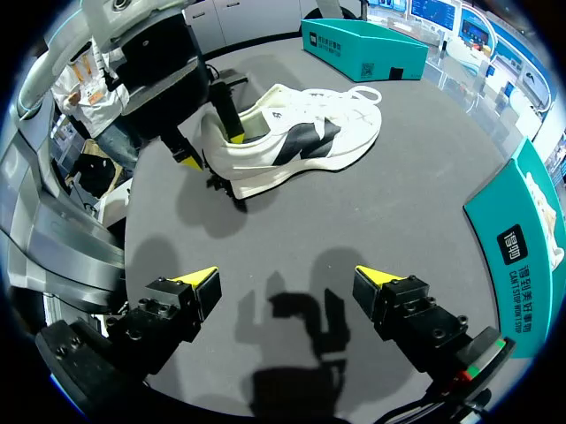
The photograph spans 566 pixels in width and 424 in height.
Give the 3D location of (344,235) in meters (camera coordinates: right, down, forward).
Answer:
(0.074, 0.042, 0.233)

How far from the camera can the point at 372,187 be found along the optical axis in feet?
0.848

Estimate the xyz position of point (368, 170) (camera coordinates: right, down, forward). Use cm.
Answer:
(12.7, -5.1, 27.2)

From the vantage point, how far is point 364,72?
37.5 centimetres

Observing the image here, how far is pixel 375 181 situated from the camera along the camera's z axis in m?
0.262

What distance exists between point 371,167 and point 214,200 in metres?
0.256

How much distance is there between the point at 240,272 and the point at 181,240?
0.113 m

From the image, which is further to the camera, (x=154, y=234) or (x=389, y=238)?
(x=154, y=234)

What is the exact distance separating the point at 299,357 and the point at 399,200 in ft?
0.832

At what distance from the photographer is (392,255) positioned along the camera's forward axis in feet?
0.689

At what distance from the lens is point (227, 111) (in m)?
0.192

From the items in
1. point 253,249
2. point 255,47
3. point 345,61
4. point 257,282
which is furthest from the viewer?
point 255,47

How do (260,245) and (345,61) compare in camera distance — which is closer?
(260,245)

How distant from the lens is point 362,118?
24.9 centimetres

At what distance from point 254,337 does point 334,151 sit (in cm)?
27.2

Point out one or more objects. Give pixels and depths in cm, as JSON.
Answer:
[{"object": "shoe", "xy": [301, 146], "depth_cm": 23.2}]

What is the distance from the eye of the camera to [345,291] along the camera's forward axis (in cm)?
20.0

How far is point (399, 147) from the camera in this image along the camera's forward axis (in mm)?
287
